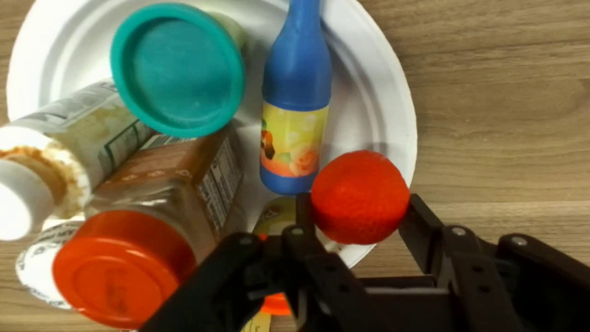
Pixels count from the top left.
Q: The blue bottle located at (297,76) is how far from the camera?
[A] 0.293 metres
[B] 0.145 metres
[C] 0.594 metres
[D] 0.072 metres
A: [B]
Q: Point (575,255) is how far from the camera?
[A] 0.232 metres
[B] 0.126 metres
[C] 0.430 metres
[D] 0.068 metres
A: [A]
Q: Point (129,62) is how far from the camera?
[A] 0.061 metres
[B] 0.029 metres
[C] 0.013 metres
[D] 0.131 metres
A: [D]
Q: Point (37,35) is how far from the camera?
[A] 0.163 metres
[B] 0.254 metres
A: [A]
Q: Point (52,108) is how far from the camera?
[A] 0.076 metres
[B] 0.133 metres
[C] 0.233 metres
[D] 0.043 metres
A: [B]
